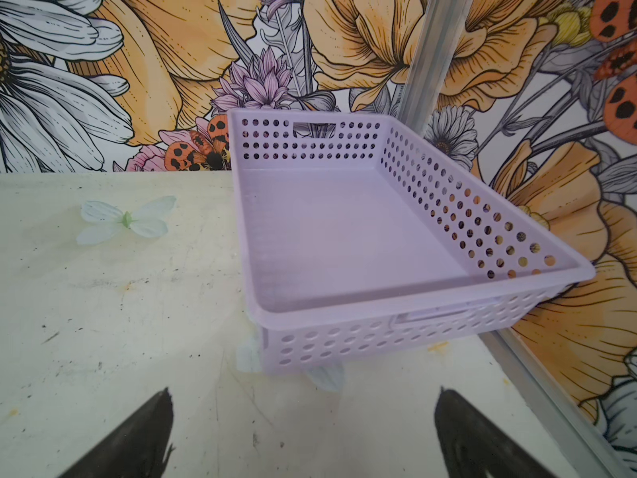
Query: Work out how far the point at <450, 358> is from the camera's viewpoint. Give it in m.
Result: Roughly 0.225 m.
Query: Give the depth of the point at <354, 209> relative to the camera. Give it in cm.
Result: Roughly 37.2 cm.
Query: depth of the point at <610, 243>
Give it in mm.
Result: Roughly 239 mm.
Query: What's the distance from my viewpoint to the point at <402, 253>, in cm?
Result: Roughly 31.5 cm.
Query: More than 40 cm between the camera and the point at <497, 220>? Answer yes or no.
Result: No.
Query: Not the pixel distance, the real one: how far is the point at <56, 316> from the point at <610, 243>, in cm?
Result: Roughly 46.4 cm.
